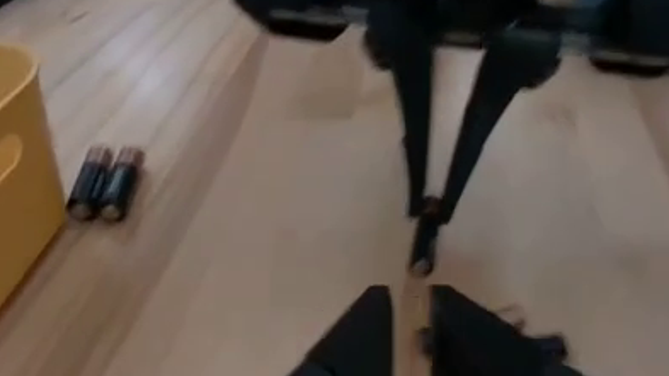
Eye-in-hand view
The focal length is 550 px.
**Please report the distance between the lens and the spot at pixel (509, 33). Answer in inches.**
8.3 inches.

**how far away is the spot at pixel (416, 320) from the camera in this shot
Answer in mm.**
223 millimetres.

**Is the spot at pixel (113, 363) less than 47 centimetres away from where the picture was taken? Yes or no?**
Yes.

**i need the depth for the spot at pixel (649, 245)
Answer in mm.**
252 millimetres.

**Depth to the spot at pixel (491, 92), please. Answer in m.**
0.213 metres.

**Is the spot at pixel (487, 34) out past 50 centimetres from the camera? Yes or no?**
No.

